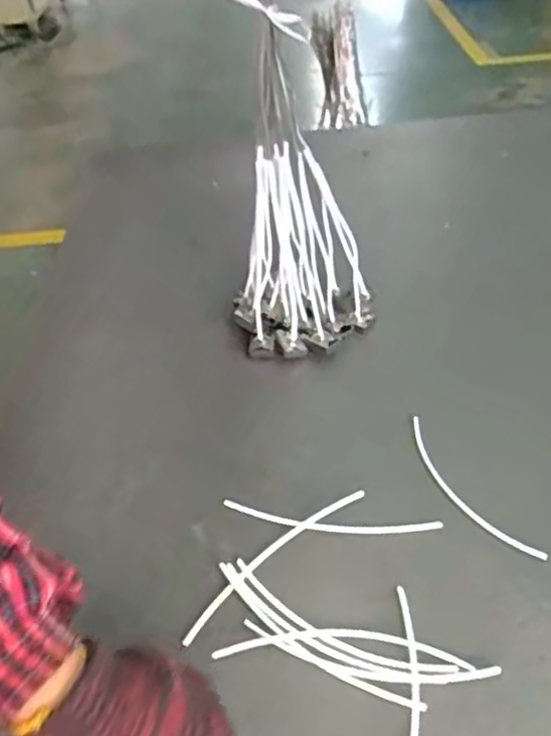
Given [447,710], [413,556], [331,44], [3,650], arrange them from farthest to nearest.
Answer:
[331,44]
[413,556]
[447,710]
[3,650]

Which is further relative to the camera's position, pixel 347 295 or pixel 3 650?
pixel 347 295

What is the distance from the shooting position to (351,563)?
517mm

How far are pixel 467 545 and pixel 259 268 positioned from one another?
1.215 ft

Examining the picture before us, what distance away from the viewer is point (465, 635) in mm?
462

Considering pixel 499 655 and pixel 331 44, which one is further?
pixel 331 44

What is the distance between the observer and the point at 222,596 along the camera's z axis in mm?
504

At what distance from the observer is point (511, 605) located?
47.8 cm

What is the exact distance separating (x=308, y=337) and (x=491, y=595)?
332mm

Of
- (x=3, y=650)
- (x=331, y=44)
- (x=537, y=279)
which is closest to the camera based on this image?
(x=3, y=650)

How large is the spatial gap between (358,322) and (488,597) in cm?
35.7

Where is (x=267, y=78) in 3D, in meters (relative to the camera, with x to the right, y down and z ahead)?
(-0.006, -0.249, 0.573)

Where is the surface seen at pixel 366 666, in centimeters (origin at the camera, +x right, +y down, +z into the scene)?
(6.5, 21.1, 45.0)

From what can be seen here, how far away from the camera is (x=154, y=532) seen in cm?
57.0

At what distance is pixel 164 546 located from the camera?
1.821 ft

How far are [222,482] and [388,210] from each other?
27.27 inches

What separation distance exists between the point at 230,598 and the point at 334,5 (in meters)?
1.76

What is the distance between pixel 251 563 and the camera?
1.706 ft

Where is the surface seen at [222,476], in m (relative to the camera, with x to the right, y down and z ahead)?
(-0.048, 0.101, 0.602)

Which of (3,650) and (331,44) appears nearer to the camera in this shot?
(3,650)

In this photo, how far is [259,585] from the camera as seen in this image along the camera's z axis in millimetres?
506

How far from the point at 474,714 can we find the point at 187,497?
0.30m

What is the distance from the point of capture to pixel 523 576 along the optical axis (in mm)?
495
